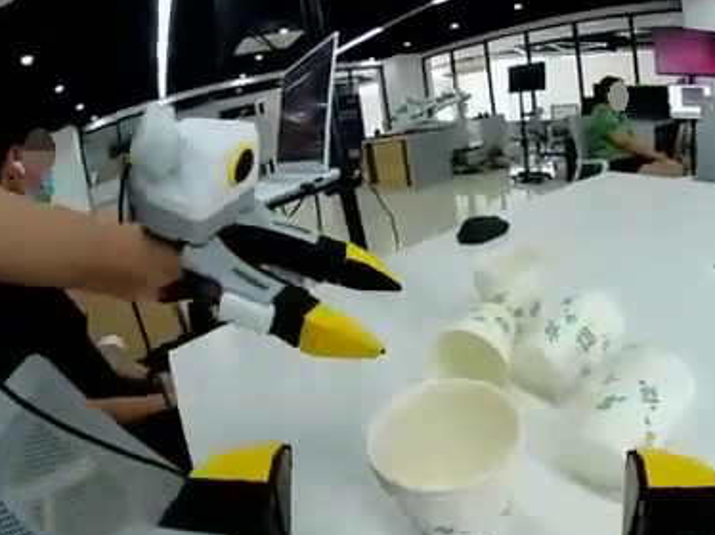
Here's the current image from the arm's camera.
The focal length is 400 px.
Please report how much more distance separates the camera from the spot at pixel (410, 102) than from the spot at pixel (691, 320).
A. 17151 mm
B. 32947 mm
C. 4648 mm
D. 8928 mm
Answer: C
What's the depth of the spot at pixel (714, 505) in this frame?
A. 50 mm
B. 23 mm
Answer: A
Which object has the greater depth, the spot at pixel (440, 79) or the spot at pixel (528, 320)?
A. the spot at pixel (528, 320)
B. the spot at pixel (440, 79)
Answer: B
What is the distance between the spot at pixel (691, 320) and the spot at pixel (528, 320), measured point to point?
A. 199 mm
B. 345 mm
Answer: A
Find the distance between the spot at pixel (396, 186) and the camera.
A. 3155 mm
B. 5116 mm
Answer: B
